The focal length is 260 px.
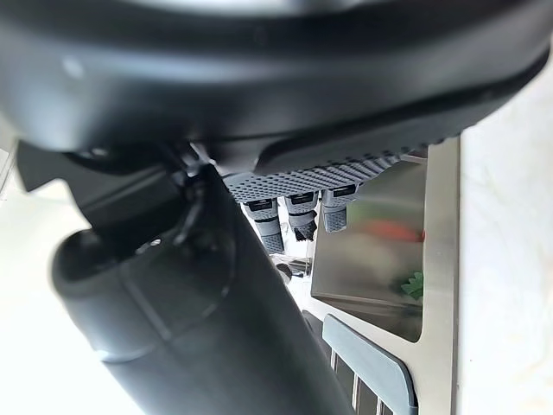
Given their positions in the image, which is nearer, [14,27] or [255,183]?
[14,27]

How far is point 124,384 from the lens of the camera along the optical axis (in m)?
0.061

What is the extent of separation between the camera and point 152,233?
0.187 feet

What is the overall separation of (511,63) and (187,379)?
96 millimetres

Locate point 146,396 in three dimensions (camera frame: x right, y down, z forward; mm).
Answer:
(-30, 42, 61)

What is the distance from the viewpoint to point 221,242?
0.061 metres

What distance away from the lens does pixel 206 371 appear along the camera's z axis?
0.198 feet

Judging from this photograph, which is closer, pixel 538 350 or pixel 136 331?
pixel 136 331

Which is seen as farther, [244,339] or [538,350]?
[538,350]

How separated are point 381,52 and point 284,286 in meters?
0.060

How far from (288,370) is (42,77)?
8.0cm

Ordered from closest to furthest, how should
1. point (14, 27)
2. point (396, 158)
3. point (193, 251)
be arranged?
point (14, 27), point (193, 251), point (396, 158)

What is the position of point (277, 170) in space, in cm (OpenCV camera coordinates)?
(0.1, -1.2, 7.1)

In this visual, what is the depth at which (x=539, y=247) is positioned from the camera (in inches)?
4.12

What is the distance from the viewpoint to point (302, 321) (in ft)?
0.259

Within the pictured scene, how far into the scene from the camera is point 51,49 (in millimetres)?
40

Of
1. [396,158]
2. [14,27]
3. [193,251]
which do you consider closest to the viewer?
[14,27]

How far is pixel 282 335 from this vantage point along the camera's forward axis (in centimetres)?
7.0

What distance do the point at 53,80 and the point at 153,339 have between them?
52mm

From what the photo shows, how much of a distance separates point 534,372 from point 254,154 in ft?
0.433

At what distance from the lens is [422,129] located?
0.199 ft

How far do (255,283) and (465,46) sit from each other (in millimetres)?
65

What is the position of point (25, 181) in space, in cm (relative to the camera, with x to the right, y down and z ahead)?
(-5.2, -0.7, 5.4)
